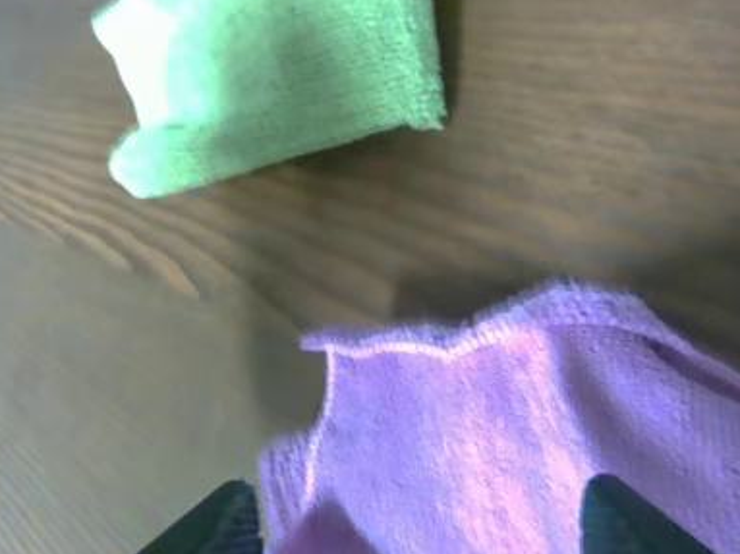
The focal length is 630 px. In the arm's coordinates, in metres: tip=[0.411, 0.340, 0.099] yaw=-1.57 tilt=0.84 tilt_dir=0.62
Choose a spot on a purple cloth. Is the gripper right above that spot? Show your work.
Purple cloth: at (551, 394)
Where the gripper would land: (556, 496)
Gap right in the picture ≈ 0.002 m
Gap up in the picture ≈ 0.024 m
Picture right, in the arm's axes = (cos(yaw), sin(yaw)) = (cos(-1.57), sin(-1.57)) = (0.001, -1.000)
Picture up, in the arm's axes = (-sin(yaw), cos(yaw)) = (1.000, 0.001)
Move = gap right × picture right + gap up × picture up = 0.002 × (0.001, -1.000) + 0.024 × (1.000, 0.001) = (0.024, -0.002) m
New position = tip + move = (0.411, 0.340) + (0.024, -0.002) = (0.435, 0.338) m
Distance to move = √(0.024² + (-0.002)²) = 0.024 m
Lined up (within 0.02 m)? 0.024 ≥ 0.02, so no
